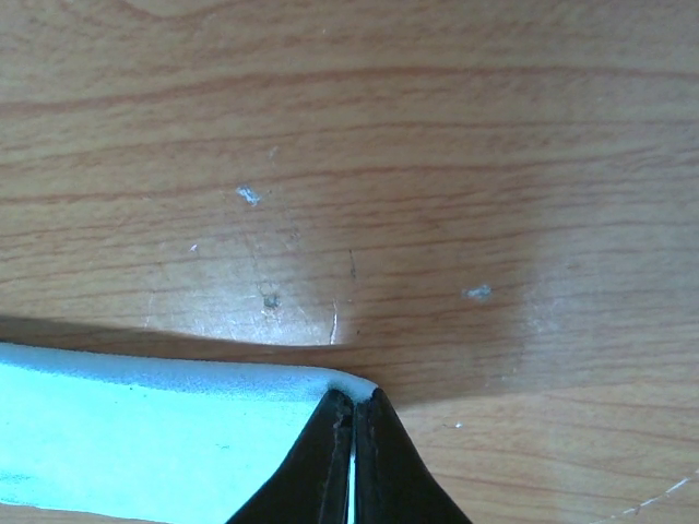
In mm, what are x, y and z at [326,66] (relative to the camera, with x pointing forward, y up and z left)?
(70, 32, 4)

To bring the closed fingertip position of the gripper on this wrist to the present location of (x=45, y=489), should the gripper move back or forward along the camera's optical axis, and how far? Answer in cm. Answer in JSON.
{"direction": "forward", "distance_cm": 3.3}

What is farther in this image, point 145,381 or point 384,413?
point 145,381

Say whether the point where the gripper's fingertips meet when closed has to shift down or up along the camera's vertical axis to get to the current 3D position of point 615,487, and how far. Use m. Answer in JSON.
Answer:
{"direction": "down", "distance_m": 0.021}

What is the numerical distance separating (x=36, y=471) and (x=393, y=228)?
0.423 feet

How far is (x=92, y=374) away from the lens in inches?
3.97

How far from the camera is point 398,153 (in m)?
0.074

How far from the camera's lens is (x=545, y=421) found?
0.309 feet

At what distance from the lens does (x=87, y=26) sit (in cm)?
7.2

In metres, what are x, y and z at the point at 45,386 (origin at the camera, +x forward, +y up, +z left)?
(0.105, -0.031, 0.075)

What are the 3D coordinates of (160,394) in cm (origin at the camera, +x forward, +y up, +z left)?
(10.0, -3.2, 4.5)

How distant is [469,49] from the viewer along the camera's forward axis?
0.066 metres

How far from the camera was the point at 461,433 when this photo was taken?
0.099m

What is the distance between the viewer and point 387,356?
9.2 cm

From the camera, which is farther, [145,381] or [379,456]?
[145,381]

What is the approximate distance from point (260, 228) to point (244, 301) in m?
0.018

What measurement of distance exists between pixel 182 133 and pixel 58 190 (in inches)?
1.24

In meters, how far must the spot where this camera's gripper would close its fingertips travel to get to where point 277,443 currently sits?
0.025

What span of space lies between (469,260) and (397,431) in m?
0.034

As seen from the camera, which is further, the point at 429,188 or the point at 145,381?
the point at 145,381

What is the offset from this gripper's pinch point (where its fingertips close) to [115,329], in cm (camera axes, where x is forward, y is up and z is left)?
(0.4, 1.6, 5.7)

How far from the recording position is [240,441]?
0.106 meters

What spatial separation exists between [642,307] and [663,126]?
0.033 metres

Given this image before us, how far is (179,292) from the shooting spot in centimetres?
9.3
